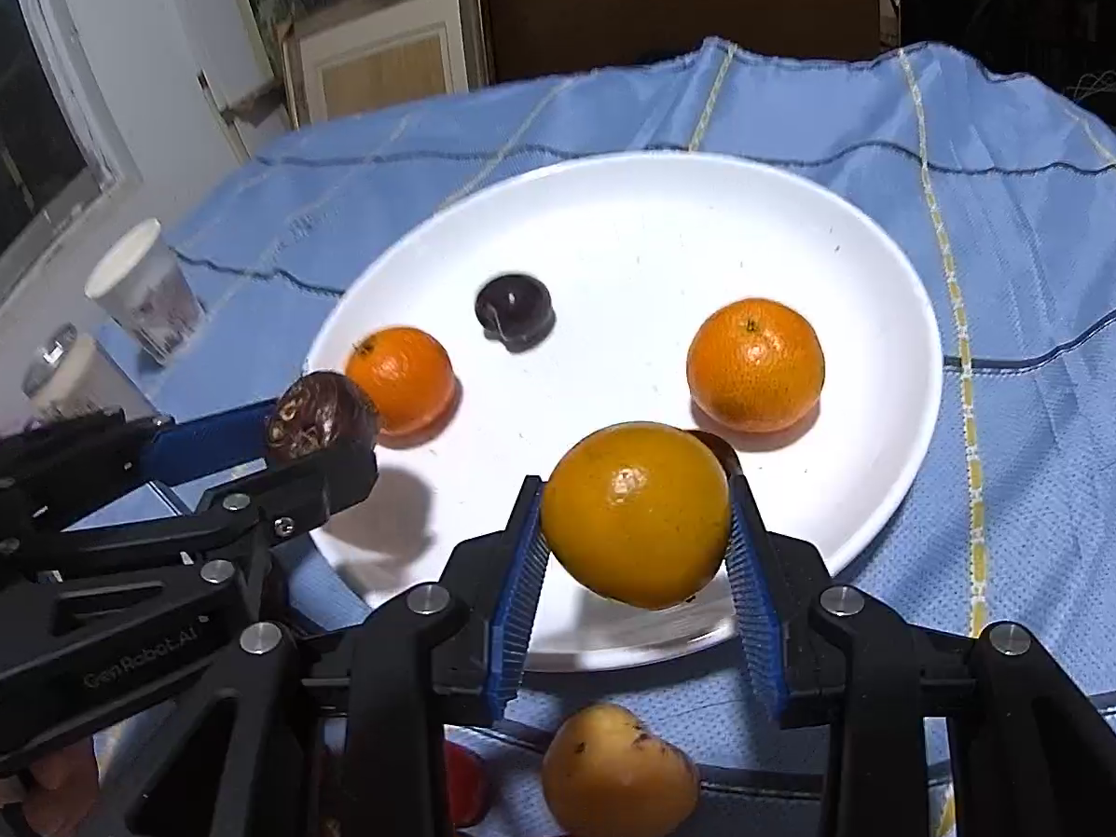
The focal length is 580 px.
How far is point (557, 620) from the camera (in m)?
0.161
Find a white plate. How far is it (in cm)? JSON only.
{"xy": [636, 244], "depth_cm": 29.0}
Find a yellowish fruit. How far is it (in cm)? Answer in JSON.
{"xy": [615, 787], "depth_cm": 10.7}
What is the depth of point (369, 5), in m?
1.112
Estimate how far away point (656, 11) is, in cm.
105.0
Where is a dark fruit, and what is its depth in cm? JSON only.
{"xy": [512, 307], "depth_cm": 24.1}
